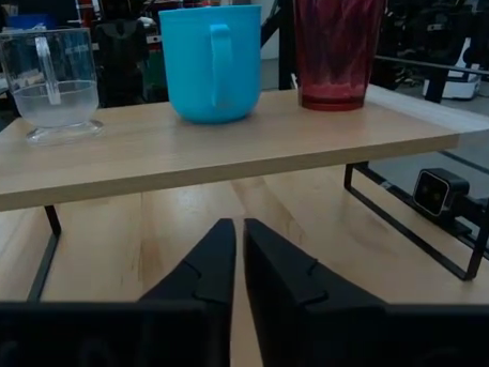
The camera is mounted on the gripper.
Prompt: What's the distance to the red cup from the camera position in centimetres? Format: JSON
Response: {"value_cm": 29.2}

Prompt: Check whether the width of the blue mug is under 4.7 cm. Format: JSON
Response: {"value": false}

Prompt: Between the blue mug at [212, 34] and the red cup at [337, 6], what's the distance in centimetres? Format: JSON
Response: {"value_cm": 12.3}

Prompt: Need depth of the blue mug from the camera. Give it in centimetres. Format: JSON
Response: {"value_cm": 24.7}

